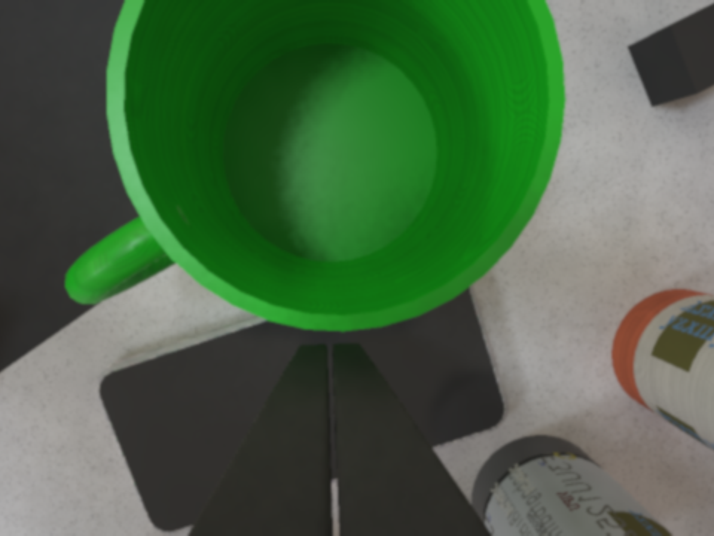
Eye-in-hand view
What is the lateral distance, with direction, from the gripper tips to the block at (696,52)? Give it in centimetres. -> 11.9cm to the right
Forward gap along the gripper's axis between gripper tips and the mug at (327,151)? Give it in centimetres. -> 7.3cm
gripper pushed 12cm where it points... still short of the phone at (234,369)? Answer yes or no. -> no
What is the distance that the fingertips are from the surface at (445,453)? Give it in centimetres. -> 9.8cm
